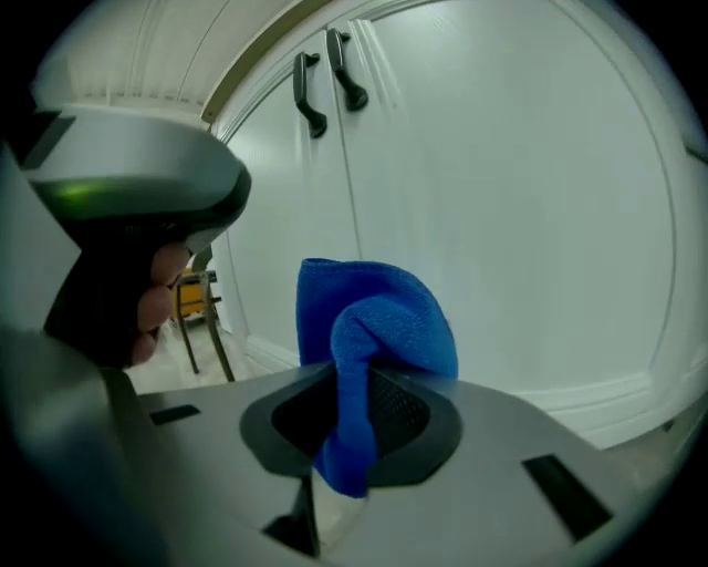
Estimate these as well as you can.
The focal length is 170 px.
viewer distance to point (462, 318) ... 0.087 metres
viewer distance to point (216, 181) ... 0.036 metres
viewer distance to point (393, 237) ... 0.099 metres
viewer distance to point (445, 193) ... 0.078 metres
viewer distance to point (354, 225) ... 0.110 metres
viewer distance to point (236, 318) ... 0.266 metres
